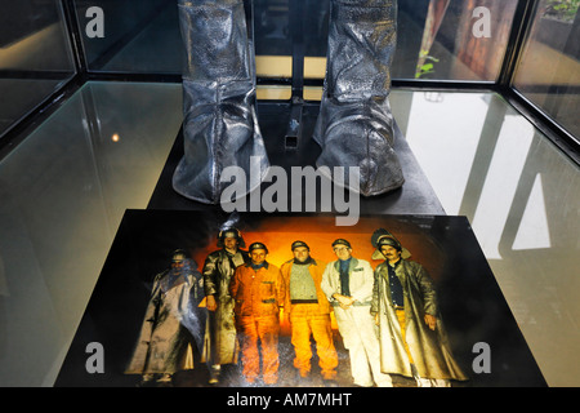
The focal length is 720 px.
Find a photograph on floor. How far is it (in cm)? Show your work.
Pixel: (297, 307)
Endpoints: (92, 303), (509, 311)
Span in the image = sqrt((509 - 92)^2 + (311 - 303)^2) = 417 px
Actual span ≈ 59.0 cm
Distance from the camera = focal length * actual span / span in the image = 720 * 59.0 / 417 = 101.9 cm
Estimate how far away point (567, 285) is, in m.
1.109
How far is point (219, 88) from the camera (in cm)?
124.1
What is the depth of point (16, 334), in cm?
100.2
